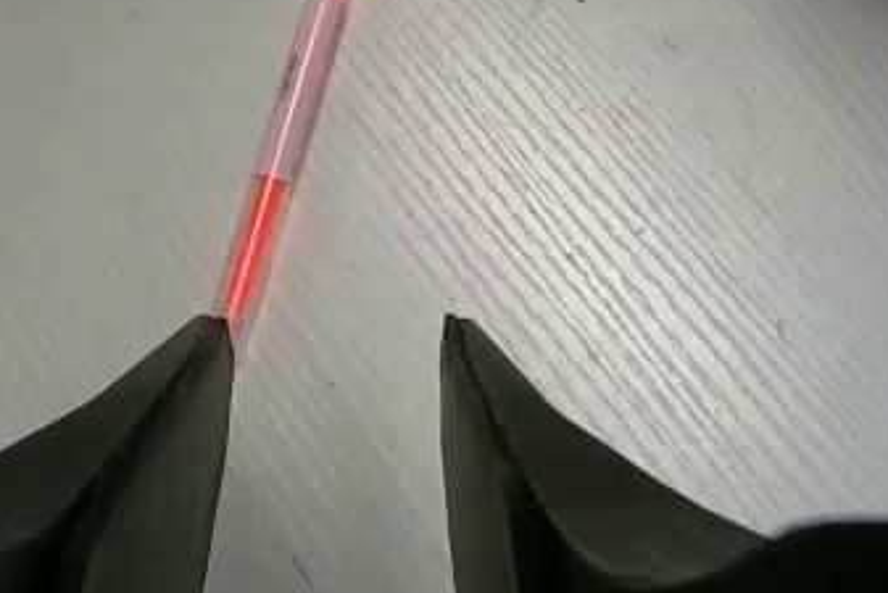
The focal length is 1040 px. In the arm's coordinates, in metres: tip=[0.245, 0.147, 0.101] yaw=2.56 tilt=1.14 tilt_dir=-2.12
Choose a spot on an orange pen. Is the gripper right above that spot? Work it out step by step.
Orange pen: pixel (320, 27)
Spot straight below the gripper: (376, 398)
Gap right in the picture ≈ -0.014 m
Gap up in the picture ≈ 0.087 m
Picture right, in the arm's axes = (cos(yaw), sin(yaw)) = (cos(2.56), sin(2.56)) = (-0.836, 0.549)
Picture up, in the arm's axes = (-sin(yaw), cos(yaw)) = (-0.549, -0.836)
Move = gap right × picture right + gap up × picture up = -0.014 × (-0.836, 0.549) + 0.087 × (-0.549, -0.836) = (-0.036, -0.080) m
Target = tip + move = (0.245, 0.147) + (-0.036, -0.080) = (0.209, 0.067) m
Distance to move = √((-0.036)² + (-0.080)²) = 0.088 m
Lined up (within 0.02 m)? 0.088 ≥ 0.02, so no
